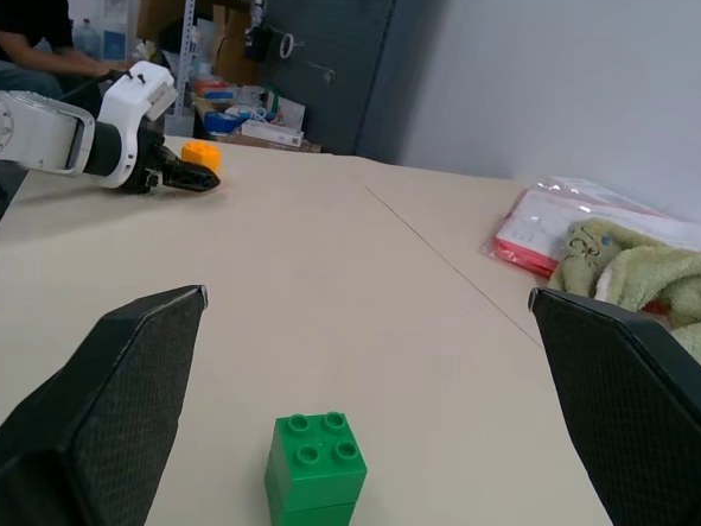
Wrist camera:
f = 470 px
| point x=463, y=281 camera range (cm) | 45.8 |
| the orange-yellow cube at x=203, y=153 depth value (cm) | 48.9 |
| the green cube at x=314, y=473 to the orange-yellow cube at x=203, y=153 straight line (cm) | 39.3 |
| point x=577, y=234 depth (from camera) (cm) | 50.7 |
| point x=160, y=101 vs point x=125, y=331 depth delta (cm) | 35.0 |
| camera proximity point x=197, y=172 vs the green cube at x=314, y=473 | green cube at x=314, y=473 |
